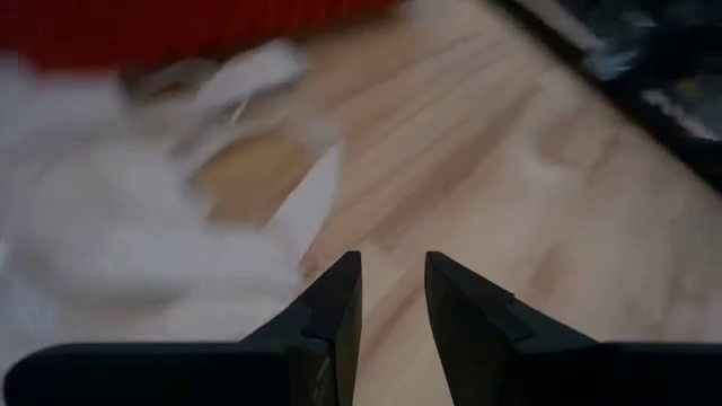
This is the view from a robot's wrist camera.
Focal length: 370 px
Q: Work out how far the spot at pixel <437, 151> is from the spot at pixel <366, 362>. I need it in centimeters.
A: ~22.6 cm
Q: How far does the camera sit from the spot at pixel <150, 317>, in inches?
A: Around 6.7 in.
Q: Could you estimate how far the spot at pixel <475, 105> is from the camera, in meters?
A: Roughly 0.456 m.
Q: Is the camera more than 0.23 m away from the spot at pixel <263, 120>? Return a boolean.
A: True
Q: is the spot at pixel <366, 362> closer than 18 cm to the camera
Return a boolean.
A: False
